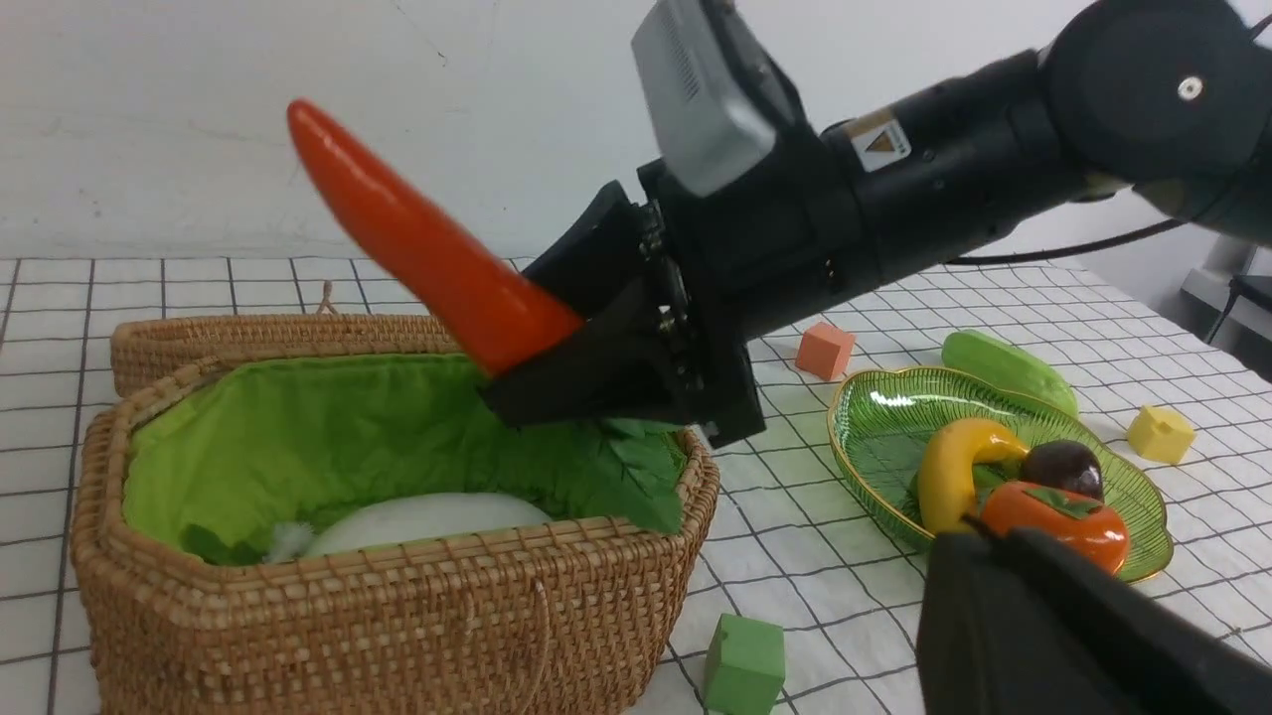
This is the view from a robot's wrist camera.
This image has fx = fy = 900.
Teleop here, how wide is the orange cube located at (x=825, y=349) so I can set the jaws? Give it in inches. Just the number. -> 1.8
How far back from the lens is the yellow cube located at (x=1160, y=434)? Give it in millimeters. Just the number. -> 772
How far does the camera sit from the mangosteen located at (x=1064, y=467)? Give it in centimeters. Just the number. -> 62.1
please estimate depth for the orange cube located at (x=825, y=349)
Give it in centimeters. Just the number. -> 78.0
